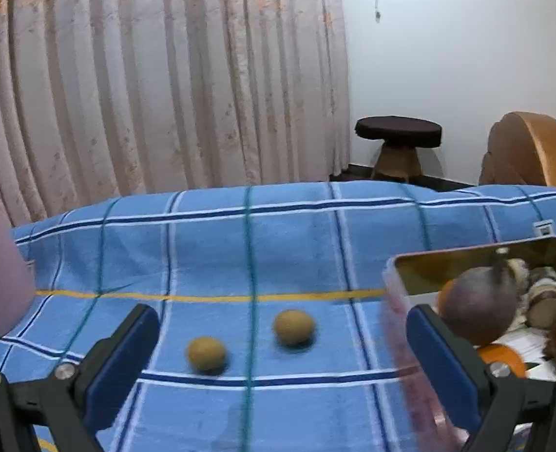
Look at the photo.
Input: Pixel (x=418, y=85) is how far from the camera (feet)?
Output: From where the picture was taken, pixel (x=418, y=85) is about 6.5 feet away.
Input: Depth order question: does pixel (x=264, y=445) come after pixel (x=258, y=58) going away from the camera?
Output: No
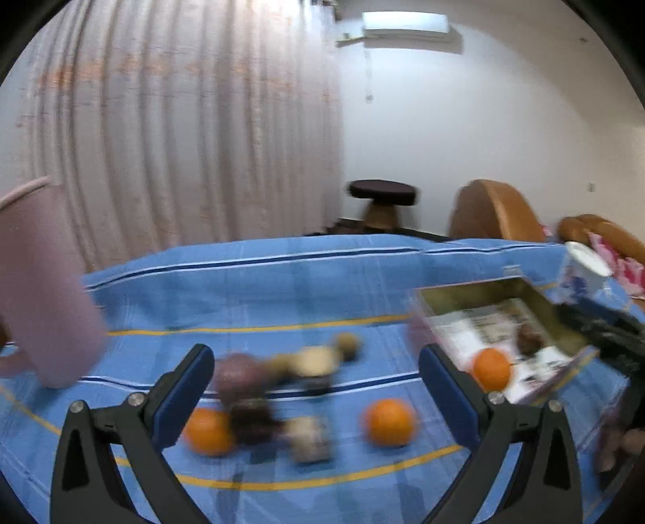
Input: Pixel (x=292, y=82) is how far from the camera (feet)?
Output: From where the picture was taken, pixel (x=292, y=82) is about 4.4 feet away.
Input: Depth order question: does pixel (x=492, y=249) come after pixel (x=373, y=232) going away from the camera?
Output: No
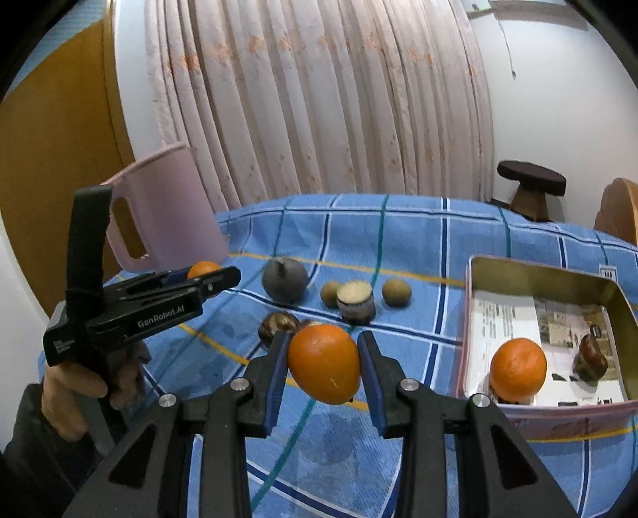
Input: Pixel (x=526, y=313) is how far from the camera (feet)?
Output: From where the picture was taken, pixel (x=526, y=313) is about 0.6 feet away.
Input: Depth order question: does pixel (x=420, y=146) come after pixel (x=208, y=346) going away from the camera?
Output: Yes
